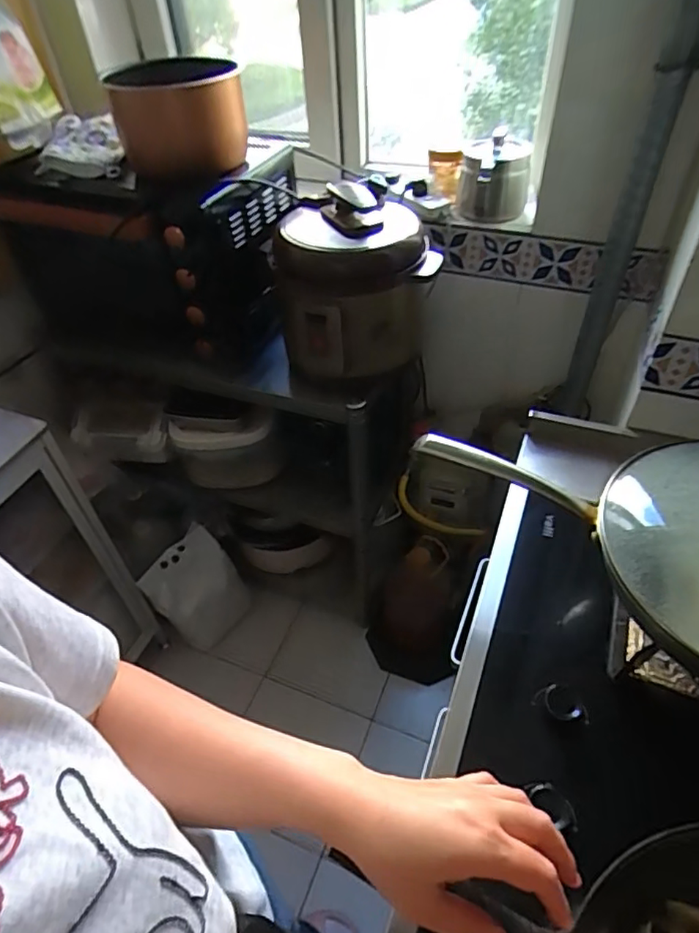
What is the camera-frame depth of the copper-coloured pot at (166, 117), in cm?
89.9
